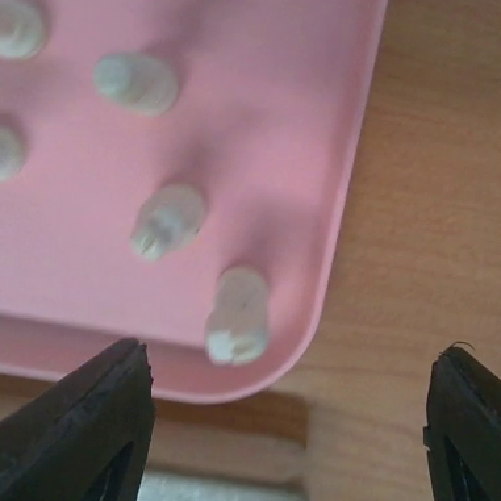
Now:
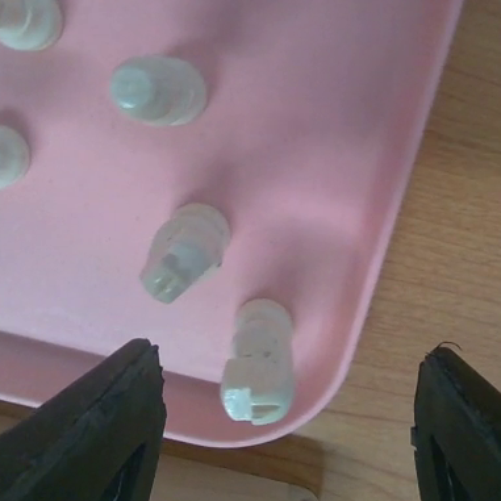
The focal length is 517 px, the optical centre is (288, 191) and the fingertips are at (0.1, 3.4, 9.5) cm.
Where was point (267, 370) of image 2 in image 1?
[245, 317]
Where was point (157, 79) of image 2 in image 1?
[132, 68]
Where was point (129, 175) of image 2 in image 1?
[113, 162]
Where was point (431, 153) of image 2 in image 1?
[378, 126]
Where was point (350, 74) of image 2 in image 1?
[300, 62]
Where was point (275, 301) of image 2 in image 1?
[251, 268]
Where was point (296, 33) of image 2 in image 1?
[251, 29]
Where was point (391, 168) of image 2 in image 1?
[342, 142]
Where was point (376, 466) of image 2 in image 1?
[355, 415]
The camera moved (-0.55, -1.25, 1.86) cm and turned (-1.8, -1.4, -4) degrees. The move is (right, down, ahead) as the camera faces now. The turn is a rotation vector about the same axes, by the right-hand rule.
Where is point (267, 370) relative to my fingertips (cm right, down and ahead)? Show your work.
Same point in image 1: (245, 317)
Lens distortion: small
With the camera's turn undone = (245, 317) rotated by (1.8, 1.4, 4) degrees = (250, 297)
Disparity in y = 297 - 370 = -73 px
Pixels from centre = 297 - 191 = 106 px
Depth = (focal length * move down - pixels from centre * move ahead) / disparity = (517 * (-1.25) - 106 * 1.86) / (-73) = (-646.25 - 197.16) / (-73) = -843.41 / (-73) = 11.6 cm
Right of the camera = (x - centre x) * depth / focal length = (267 - 288) * 11.6 / 517 = -0.5 cm
Down from the camera = (y - centre y) * depth / focal length = (370 - 191) * 11.6 / 517 = 4.0 cm
From the fingertips = (right, down, depth) - fingertips = (-0.5, 4.0, 11.6) - (0.1, 3.4, 9.5) = (-0.6, 0.6, 2.1) cm
Between the fingers? maybe
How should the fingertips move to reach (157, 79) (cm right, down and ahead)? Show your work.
Same point in image 1: (132, 68)
Lens distortion: small
With the camera's turn undone = (132, 68) rotated by (1.8, 1.4, 4) degrees = (154, 41)
Disparity in y = 41 - 79 = -38 px
Pixels from centre = 41 - 191 = -150 px
Depth = (focal length * move down - pixels from centre * move ahead) / disparity = (517 * (-1.25) - (-150) * 1.86) / (-38) = (-646.25 - (-279)) / (-38) = -367.25 / (-38) = 9.7 cm
Right of the camera = (x - centre x) * depth / focal length = (157 - 288) * 9.7 / 517 = -2.5 cm
Down from the camera = (y - centre y) * depth / focal length = (79 - 191) * 9.7 / 517 = -2.1 cm
From the fingertips = (right, down, depth) - fingertips = (-2.5, -2.1, 9.7) - (0.1, 3.4, 9.5) = (-2.6, -5.5, 0.2) cm
Between the fingers? no
